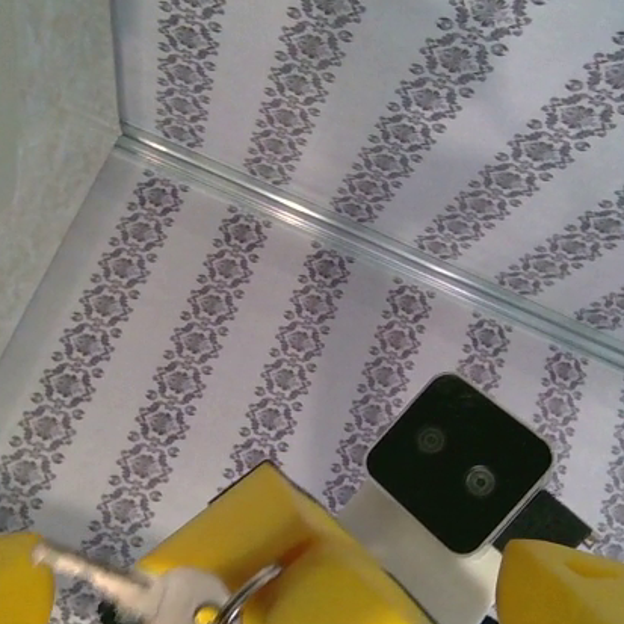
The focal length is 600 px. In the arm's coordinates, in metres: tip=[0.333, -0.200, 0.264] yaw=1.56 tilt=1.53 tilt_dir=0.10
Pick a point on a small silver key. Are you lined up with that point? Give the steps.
Small silver key: at (166, 600)
Spot straight below the gripper: (274, 566)
Offset right in the image ~ -0.016 m
Offset up in the image ~ -0.002 m
Image right, in the arm's axes = (cos(yaw), sin(yaw)) = (cos(1.56), sin(1.56)) = (0.011, 1.000)
Image up, in the arm's axes = (-sin(yaw), cos(yaw)) = (-1.000, 0.011)
Move = offset right * image right + offset up * image up = -0.016 * (0.011, 1.000) + (-0.002) * (-1.000, 0.011) = (0.002, -0.016) m
Target = tip + move = (0.333, -0.200) + (0.002, -0.016) = (0.335, -0.216) m
Length of the move = sqrt(0.002**2 + (-0.016)**2) = 0.016 m
Lined up (within 0.02 m)? 0.016 < 0.02, so yes
